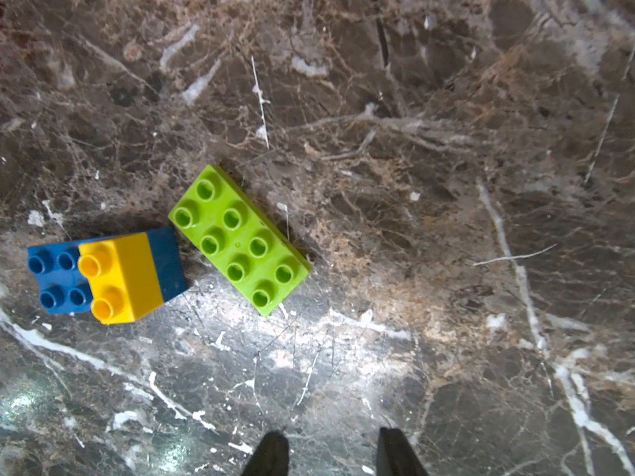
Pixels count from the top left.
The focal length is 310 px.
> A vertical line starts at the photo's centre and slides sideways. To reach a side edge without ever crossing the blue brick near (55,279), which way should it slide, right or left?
right
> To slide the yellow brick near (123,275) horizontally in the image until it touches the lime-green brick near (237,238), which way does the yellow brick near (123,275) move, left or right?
right
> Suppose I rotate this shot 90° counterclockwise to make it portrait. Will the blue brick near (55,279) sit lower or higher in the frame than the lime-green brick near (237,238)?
lower
